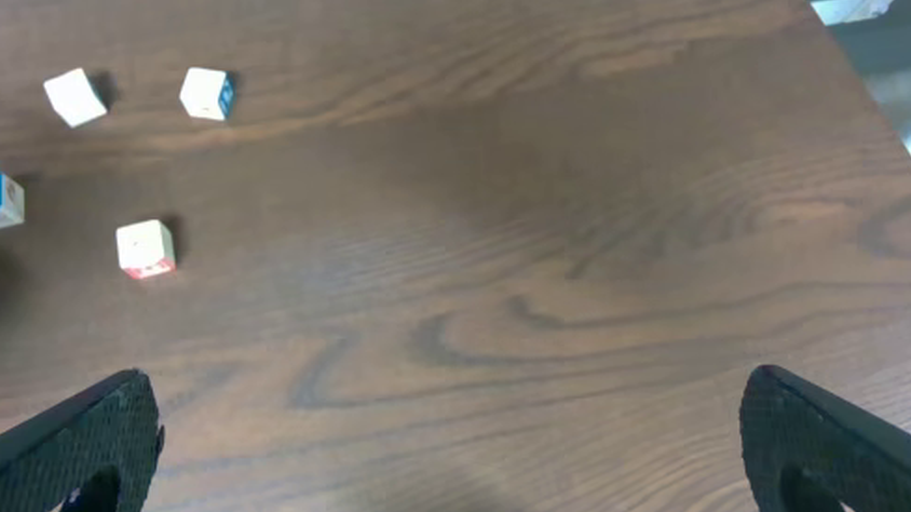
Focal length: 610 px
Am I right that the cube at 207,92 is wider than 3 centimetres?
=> yes
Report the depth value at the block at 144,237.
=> Roughly 43.6 centimetres from the viewpoint.
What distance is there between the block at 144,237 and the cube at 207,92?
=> It's about 13.0 centimetres.
